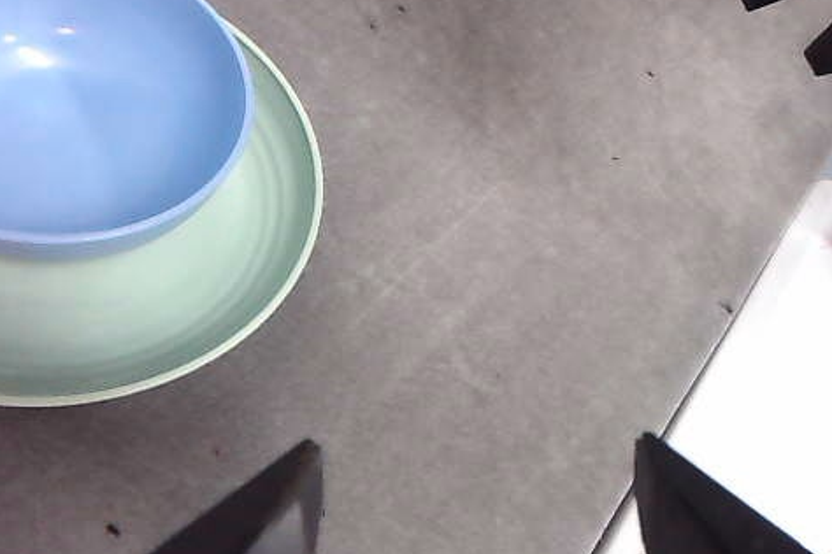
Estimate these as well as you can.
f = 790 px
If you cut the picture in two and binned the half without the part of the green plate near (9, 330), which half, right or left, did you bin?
right
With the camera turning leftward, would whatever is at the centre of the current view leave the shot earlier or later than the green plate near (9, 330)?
earlier
